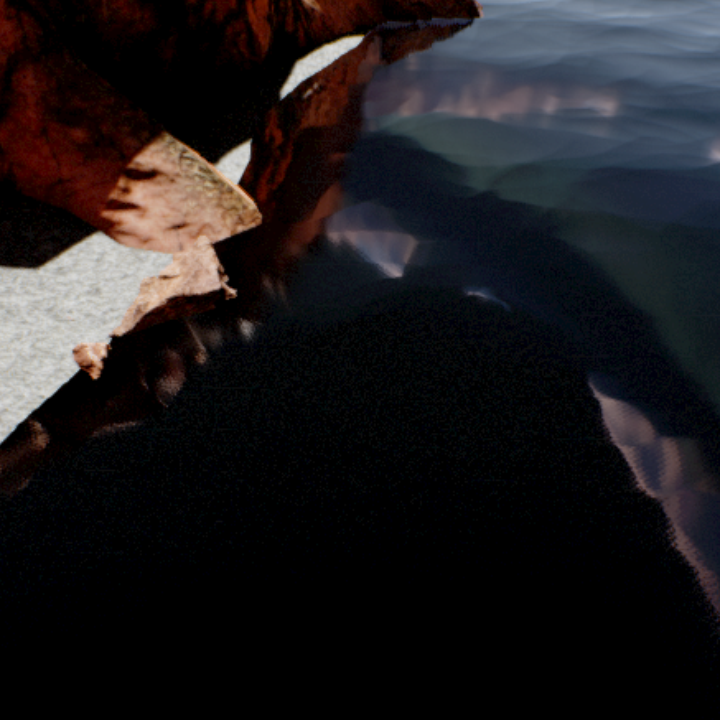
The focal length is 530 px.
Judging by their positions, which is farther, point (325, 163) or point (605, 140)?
point (605, 140)

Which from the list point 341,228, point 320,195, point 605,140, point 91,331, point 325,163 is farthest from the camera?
point 605,140

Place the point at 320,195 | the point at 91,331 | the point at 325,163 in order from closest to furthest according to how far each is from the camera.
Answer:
the point at 91,331 < the point at 320,195 < the point at 325,163

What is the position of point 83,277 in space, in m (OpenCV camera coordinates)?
(-5.96, -1.73, 11.31)

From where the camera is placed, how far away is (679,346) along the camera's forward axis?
35.4ft

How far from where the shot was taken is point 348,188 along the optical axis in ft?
50.0

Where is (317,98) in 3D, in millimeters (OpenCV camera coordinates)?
(-1616, -9684, 20044)

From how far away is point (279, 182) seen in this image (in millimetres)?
15440

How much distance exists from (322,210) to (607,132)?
10785mm

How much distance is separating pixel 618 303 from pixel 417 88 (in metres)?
13.6

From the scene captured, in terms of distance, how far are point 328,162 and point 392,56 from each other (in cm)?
1059

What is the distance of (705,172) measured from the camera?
1628 cm

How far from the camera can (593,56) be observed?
24121 millimetres

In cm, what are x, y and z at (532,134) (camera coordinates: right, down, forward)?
(576, -748, 1807)

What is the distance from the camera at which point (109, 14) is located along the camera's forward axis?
1643 centimetres

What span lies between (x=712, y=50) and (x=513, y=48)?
9.10 meters

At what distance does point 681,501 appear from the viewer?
8.25 m

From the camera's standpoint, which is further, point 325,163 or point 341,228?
point 325,163

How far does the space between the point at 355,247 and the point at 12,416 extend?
809 cm

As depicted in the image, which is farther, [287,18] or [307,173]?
[287,18]

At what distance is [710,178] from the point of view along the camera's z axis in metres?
16.0

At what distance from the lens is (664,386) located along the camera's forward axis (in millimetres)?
9989

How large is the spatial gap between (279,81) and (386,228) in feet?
35.7
